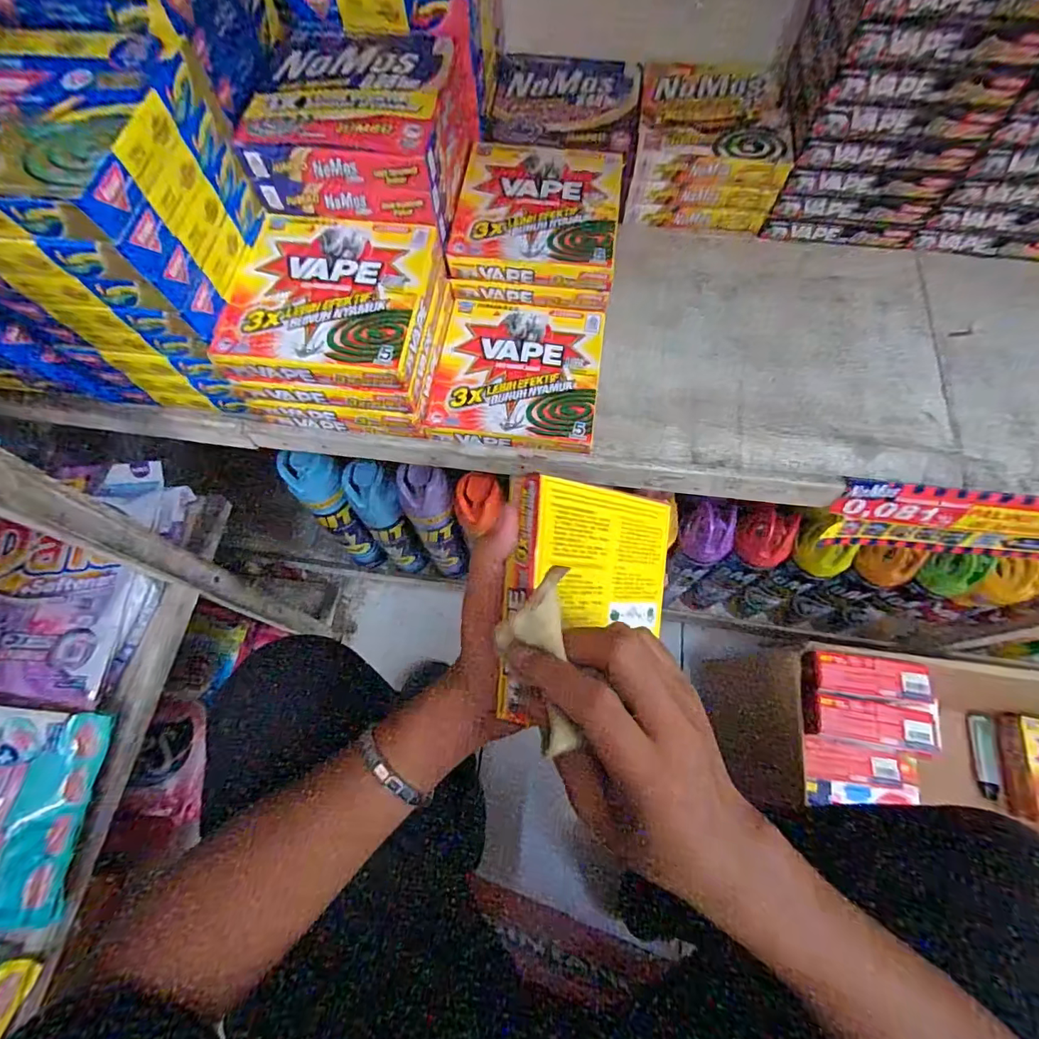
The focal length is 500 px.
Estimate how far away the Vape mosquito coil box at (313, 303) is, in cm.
36.4
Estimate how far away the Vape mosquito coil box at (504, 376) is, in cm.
41.9
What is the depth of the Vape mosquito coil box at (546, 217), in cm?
42.5
